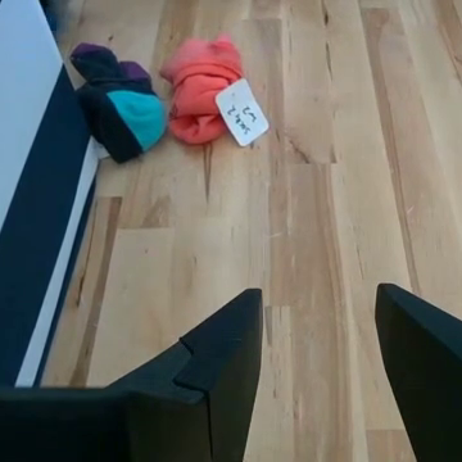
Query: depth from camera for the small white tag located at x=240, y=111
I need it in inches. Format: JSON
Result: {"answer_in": 14.1}
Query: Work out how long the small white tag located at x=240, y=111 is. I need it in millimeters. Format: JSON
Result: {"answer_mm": 48}
